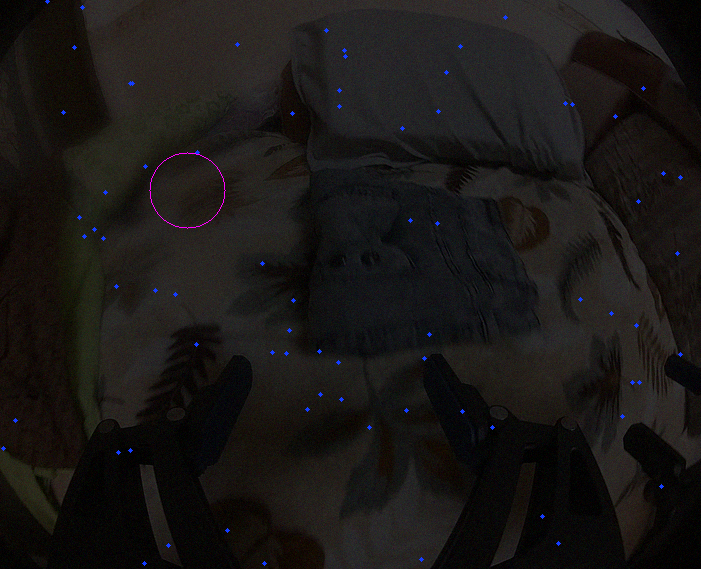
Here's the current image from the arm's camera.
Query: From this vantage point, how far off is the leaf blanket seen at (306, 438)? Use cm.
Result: ~18.2 cm
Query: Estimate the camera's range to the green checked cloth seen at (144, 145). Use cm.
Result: ~34.8 cm
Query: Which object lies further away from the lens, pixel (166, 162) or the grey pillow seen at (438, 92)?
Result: Pixel (166, 162)
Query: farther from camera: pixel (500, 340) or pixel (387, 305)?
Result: Pixel (500, 340)
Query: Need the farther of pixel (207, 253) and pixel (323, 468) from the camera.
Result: Pixel (207, 253)
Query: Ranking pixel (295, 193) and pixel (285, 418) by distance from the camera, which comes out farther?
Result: Pixel (295, 193)
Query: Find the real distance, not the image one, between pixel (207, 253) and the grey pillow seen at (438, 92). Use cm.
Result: ~44.0 cm
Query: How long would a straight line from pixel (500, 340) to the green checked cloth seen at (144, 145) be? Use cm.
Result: ~61.2 cm
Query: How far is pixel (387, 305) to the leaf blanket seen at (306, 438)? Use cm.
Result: ~11.9 cm
